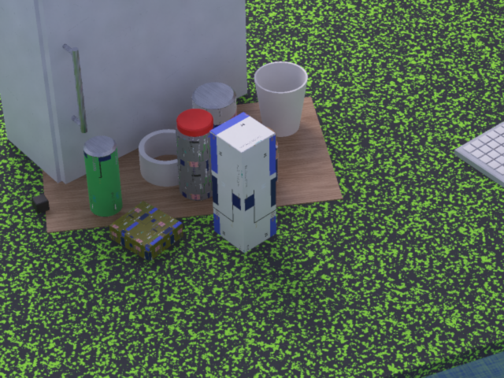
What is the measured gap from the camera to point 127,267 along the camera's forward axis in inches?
91.63

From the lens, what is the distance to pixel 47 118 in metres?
2.400

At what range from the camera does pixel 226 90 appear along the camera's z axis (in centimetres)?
248.9

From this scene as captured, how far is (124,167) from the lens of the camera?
251.2 cm

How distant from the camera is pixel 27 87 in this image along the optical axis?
2.413m

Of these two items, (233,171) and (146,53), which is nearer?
(233,171)

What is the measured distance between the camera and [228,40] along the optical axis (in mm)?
2558

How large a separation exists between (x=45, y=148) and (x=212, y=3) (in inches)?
14.53

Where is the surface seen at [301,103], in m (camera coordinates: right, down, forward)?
(0.084, -0.146, 2.535)

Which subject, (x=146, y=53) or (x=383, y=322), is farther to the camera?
(x=146, y=53)

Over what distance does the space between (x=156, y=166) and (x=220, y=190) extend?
175 mm

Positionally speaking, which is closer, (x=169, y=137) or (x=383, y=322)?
(x=383, y=322)

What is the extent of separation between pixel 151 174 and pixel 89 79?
0.640ft

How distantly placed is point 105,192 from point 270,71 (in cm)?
38.7

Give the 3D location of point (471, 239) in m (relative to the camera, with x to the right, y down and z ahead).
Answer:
(0.349, 0.081, 2.363)

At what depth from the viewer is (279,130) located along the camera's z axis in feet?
8.389

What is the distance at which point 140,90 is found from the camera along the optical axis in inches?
97.57

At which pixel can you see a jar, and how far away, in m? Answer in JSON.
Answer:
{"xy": [194, 153], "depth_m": 2.371}

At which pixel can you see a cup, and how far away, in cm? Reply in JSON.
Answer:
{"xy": [281, 96], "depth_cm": 249.6}
